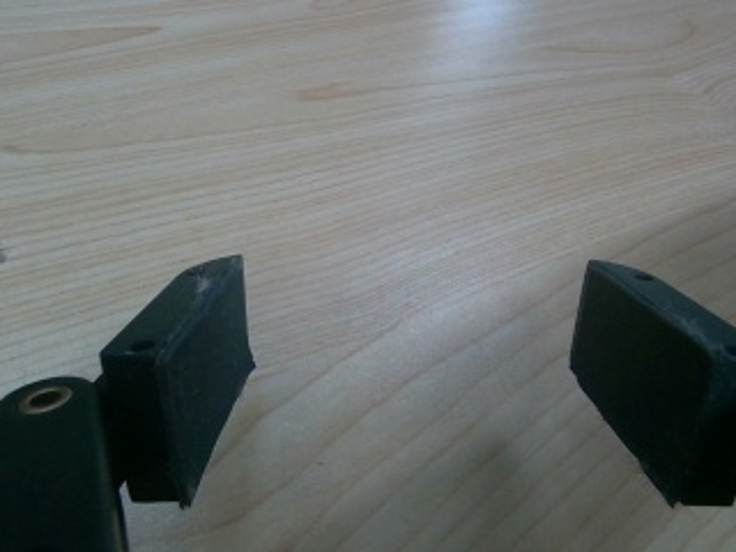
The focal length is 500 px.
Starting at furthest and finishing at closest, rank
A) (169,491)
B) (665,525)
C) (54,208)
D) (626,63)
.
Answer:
(626,63) > (54,208) > (665,525) > (169,491)

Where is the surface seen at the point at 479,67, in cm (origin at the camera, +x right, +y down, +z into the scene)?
(4.5, -8.4, 20.1)

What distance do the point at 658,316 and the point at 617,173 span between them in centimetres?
11.8

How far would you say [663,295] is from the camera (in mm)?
80

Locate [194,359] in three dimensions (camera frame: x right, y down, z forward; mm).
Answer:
(-25, 12, 72)

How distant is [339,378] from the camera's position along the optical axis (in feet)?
0.386

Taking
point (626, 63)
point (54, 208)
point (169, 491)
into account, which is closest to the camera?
point (169, 491)

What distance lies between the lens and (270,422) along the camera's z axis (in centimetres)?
11.0

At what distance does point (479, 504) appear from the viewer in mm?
106

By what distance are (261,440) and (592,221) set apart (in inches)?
4.75

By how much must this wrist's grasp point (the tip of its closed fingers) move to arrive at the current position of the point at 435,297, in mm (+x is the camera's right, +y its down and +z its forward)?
(9, -2, 21)

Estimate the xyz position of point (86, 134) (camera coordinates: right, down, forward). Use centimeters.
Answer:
(-8.6, -4.3, 15.0)

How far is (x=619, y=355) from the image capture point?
84mm

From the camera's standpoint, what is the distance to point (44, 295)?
11.9 centimetres

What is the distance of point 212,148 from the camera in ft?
0.507

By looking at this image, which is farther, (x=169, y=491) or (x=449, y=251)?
(x=449, y=251)

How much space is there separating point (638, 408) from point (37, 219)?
0.475ft

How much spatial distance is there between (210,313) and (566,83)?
0.605 ft

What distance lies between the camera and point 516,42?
21.7cm

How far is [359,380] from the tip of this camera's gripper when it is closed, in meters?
0.021

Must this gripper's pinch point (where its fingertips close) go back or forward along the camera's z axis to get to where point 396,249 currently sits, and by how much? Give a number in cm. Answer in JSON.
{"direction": "forward", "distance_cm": 2.9}

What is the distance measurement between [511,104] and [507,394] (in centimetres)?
11.8

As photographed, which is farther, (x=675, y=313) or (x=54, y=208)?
(x=54, y=208)

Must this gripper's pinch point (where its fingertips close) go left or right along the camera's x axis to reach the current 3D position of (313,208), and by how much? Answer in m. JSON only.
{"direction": "left", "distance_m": 0.025}

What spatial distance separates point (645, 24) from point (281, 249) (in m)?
0.226

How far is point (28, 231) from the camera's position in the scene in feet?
0.422

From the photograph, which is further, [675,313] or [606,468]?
[606,468]
